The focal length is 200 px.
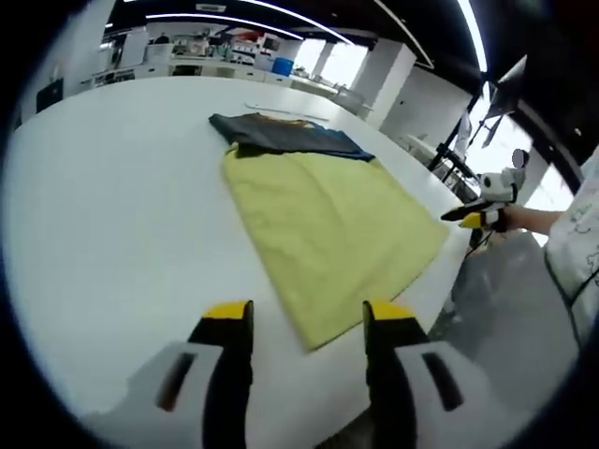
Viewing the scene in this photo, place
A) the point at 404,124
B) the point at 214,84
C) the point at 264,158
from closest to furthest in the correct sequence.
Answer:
the point at 264,158, the point at 214,84, the point at 404,124

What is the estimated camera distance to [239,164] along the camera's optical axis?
230mm

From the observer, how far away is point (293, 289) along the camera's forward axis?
14.7 cm

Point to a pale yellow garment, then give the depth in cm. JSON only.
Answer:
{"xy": [328, 224], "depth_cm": 21.4}

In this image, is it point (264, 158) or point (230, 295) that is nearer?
point (230, 295)

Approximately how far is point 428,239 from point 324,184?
196 millimetres

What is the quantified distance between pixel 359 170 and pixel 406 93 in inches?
216.60

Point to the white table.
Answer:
[122,206]

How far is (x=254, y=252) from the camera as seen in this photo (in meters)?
0.159

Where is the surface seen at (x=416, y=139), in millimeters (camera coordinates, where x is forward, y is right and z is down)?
(2202, 1463, -1078)

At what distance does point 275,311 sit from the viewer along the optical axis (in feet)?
0.428

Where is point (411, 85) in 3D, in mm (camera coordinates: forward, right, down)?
(3811, 2755, -3578)

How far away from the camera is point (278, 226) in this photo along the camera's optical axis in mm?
186

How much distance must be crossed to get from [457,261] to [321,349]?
31.5cm

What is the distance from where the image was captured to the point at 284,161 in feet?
0.898

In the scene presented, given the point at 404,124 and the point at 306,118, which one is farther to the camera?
the point at 404,124

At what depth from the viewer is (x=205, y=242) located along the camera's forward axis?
0.146 metres

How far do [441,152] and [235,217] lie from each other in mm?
1105

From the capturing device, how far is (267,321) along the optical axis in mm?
123
